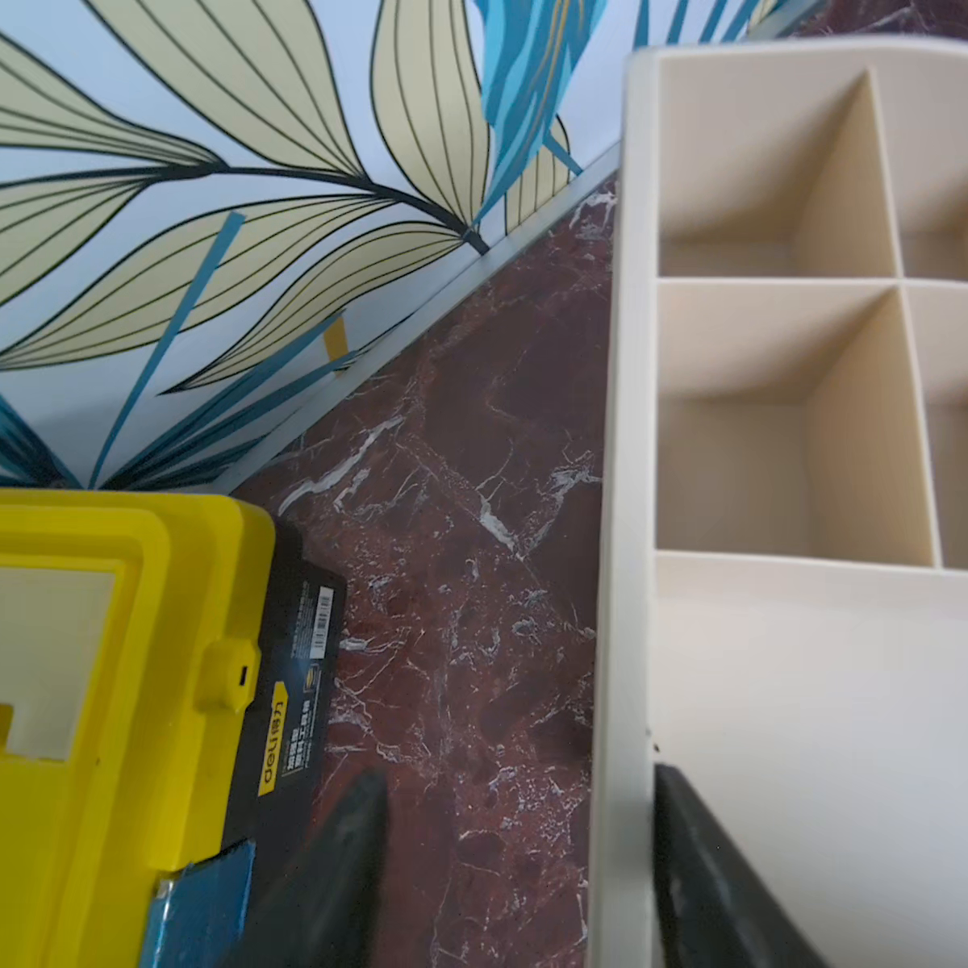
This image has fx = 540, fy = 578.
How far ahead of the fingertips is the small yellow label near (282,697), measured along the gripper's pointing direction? Roughly 0.160 metres.
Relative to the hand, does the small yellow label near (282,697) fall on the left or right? Looks like left.
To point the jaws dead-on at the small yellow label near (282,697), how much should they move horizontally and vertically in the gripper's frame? Move 0.131 metres to the left and 0.153 metres down.
